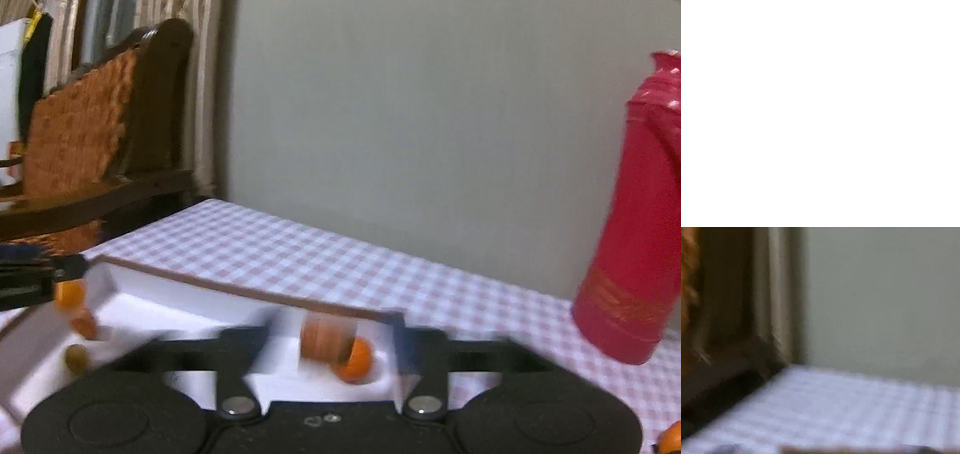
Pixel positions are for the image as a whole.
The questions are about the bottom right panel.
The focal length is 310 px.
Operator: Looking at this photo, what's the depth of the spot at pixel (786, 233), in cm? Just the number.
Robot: 62.4
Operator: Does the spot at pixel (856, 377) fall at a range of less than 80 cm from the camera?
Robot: Yes
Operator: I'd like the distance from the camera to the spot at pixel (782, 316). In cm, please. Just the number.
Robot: 61.2
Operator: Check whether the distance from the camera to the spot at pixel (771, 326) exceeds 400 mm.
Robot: Yes
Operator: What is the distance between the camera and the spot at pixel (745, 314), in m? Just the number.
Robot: 0.589
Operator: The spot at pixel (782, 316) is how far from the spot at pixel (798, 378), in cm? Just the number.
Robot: 13.1
